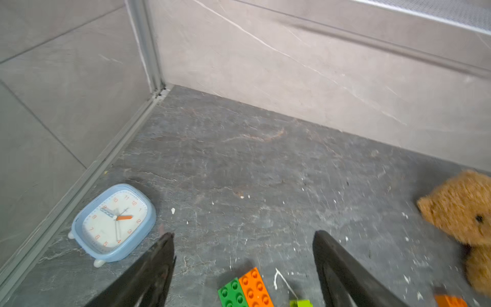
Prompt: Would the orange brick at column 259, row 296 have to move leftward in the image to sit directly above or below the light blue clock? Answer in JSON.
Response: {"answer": "yes"}

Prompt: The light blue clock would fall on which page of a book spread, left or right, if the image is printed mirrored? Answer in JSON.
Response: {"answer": "right"}

